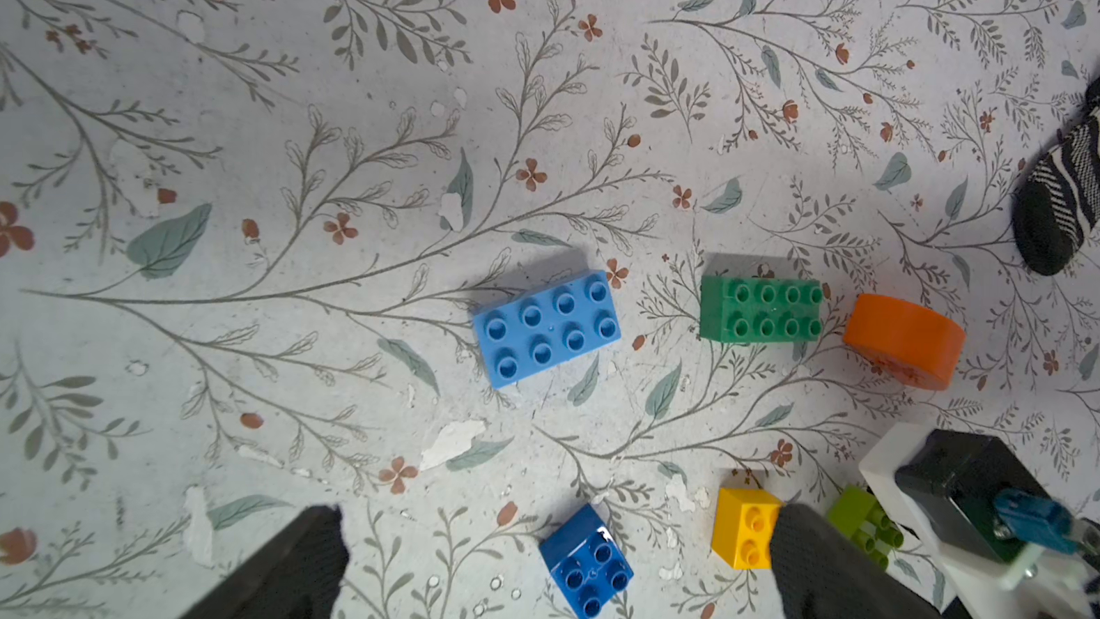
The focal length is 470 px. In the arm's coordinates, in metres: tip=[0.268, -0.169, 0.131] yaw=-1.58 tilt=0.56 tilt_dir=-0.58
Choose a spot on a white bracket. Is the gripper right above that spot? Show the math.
White bracket: at (899, 487)
Going straight down, the gripper lands at: (480, 379)
Gap right in the image ~ 0.155 m
Gap up in the image ~ -0.035 m
Image right, in the arm's axes = (cos(yaw), sin(yaw)) = (cos(-1.58), sin(-1.58)) = (-0.009, -1.000)
Image up, in the arm's axes = (-sin(yaw), cos(yaw)) = (1.000, -0.009)
Move = gap right * image right + gap up * image up = 0.155 * (-0.009, -1.000) + (-0.035) * (1.000, -0.009) = (-0.036, -0.155) m
Goal = tip + move = (0.268, -0.169) + (-0.036, -0.155) = (0.232, -0.324) m
Length of the move = sqrt((-0.036)**2 + (-0.155)**2) = 0.159 m
Lined up (within 0.02 m)? 0.159 >= 0.02, so no
